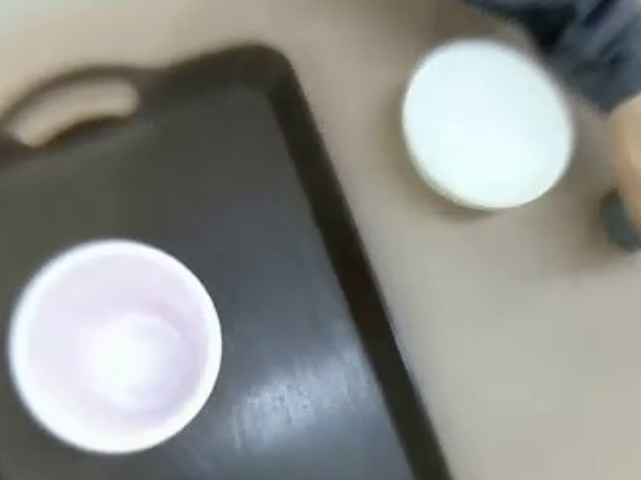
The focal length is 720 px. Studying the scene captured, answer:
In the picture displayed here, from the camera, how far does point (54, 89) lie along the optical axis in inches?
17.78

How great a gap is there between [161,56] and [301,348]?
8.64 inches

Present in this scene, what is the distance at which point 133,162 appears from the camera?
1.492 feet

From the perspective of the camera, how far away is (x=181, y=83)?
47.1 cm

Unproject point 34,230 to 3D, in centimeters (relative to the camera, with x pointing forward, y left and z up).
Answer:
(43.2, 18.1, 1.0)

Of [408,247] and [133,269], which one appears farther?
[408,247]

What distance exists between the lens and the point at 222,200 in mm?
464

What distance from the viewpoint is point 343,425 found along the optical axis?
454 millimetres

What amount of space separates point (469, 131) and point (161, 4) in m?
0.228

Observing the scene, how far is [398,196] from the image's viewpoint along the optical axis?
49.6 centimetres

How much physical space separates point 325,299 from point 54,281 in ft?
0.615

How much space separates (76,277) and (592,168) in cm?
39.6

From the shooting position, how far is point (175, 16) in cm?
48.0

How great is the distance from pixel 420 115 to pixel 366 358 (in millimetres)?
161

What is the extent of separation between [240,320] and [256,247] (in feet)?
0.161

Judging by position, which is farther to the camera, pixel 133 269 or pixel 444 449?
pixel 444 449

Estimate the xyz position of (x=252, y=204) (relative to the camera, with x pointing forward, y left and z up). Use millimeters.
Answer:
(468, 44, 24)

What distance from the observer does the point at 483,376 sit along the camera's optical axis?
48.9cm

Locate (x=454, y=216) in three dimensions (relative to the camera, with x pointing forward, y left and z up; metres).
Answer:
(0.503, -0.094, 0.018)

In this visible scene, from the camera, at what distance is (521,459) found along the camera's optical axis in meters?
0.485
